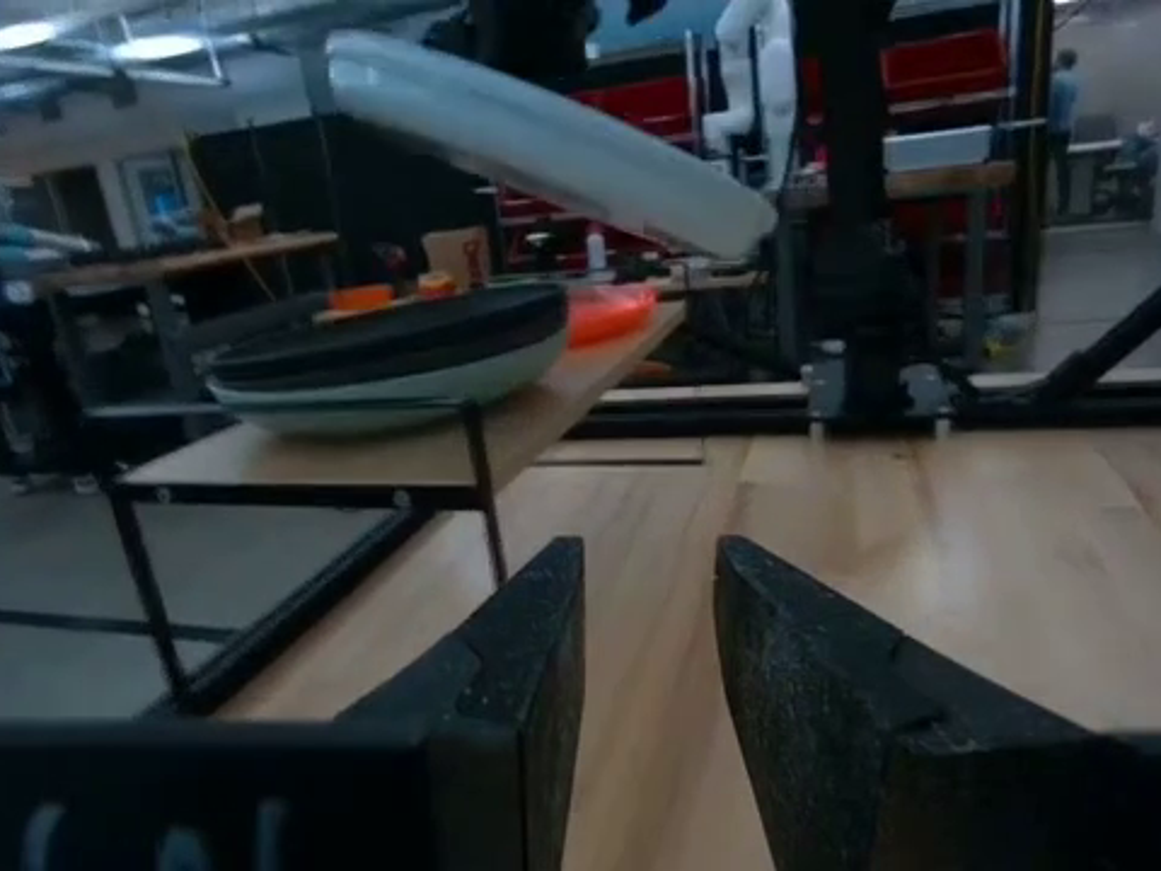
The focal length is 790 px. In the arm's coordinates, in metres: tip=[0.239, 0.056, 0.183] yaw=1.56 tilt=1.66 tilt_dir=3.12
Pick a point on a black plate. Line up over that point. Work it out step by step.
Black plate: at (422, 337)
Where the gripper would land: below the picture
Error right in the picture: about -0.085 m
Error up in the picture: about 0.249 m
Picture right, in the arm's axes = (cos(yaw), sin(yaw)) = (cos(1.56), sin(1.56)) = (0.011, 1.000)
Picture up, in the arm's axes = (-sin(yaw), cos(yaw)) = (-1.000, 0.011)
Move = error right * picture right + error up * picture up = -0.085 * (0.011, 1.000) + 0.249 * (-1.000, 0.011) = (-0.250, -0.082) m
Goal = tip + move = (0.239, 0.056) + (-0.250, -0.082) = (-0.011, -0.026) m
Length of the move = sqrt((-0.250)^2 + (-0.082)^2) = 0.263 m
Lined up before moving (within 0.02 m)? 0.263 >= 0.02, so no
